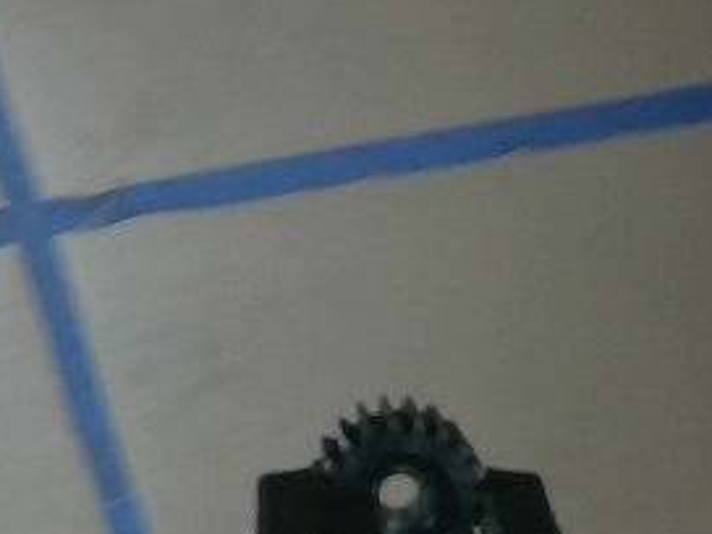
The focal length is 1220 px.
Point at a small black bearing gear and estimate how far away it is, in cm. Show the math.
Position in the image: (399, 472)
Edges: (323, 493), (480, 493)
Apparent size = 480 - 323 = 157 px
True size ~ 2.0 cm
Distance from the camera = focal length * true size / apparent size = 1220 * 2.0 / 157 = 15.5 cm
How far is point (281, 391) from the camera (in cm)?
31.8
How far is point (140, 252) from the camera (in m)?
0.307
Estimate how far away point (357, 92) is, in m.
0.291
